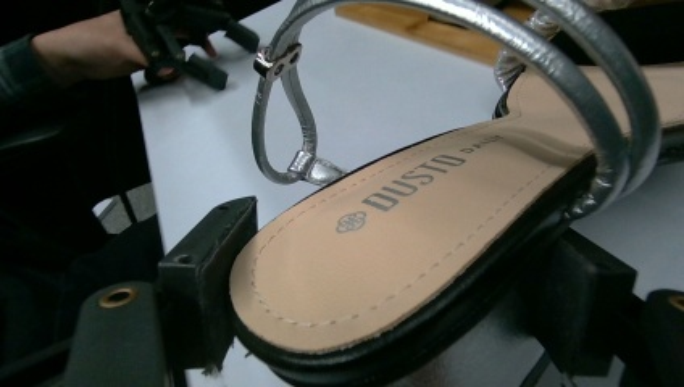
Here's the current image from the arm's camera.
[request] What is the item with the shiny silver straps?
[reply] A sandal
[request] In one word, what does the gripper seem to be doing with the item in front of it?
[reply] Grasping
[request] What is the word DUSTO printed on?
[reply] The word DUSTO is on the beige insole.
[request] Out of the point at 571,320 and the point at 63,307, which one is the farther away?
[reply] The point at 63,307.
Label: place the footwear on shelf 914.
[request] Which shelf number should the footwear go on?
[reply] Shelf 914
